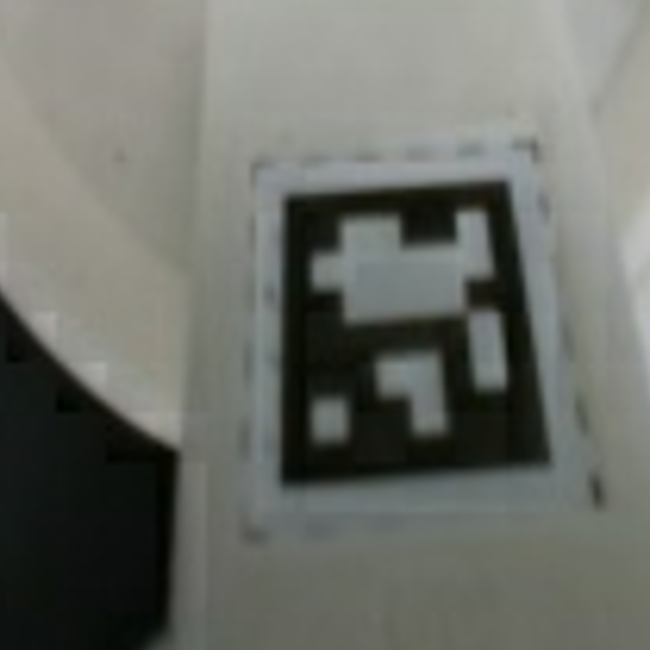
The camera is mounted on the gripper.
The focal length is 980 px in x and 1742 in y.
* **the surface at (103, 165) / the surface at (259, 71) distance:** 3.9 cm.
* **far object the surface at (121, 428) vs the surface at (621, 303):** The surface at (121, 428).
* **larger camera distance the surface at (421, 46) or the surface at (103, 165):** The surface at (103, 165).
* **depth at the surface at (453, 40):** 9.8 cm.
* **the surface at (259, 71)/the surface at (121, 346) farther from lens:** The surface at (121, 346).
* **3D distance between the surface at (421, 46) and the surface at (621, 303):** 2.8 cm.
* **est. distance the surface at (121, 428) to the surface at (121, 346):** 3.5 cm.
